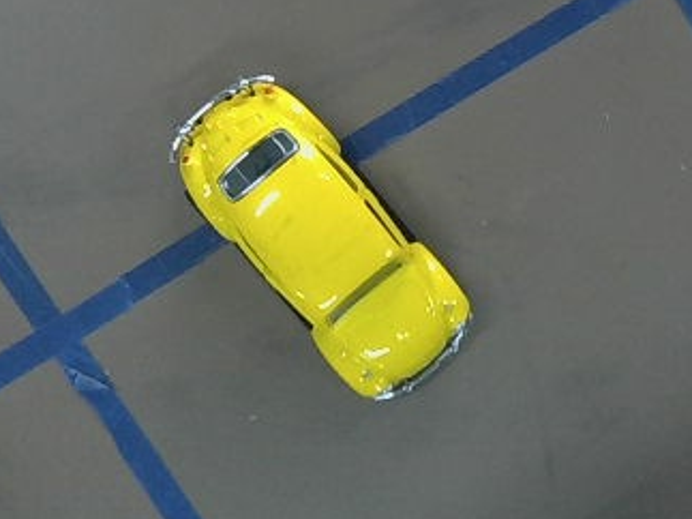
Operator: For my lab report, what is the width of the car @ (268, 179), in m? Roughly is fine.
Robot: around 0.04 metres
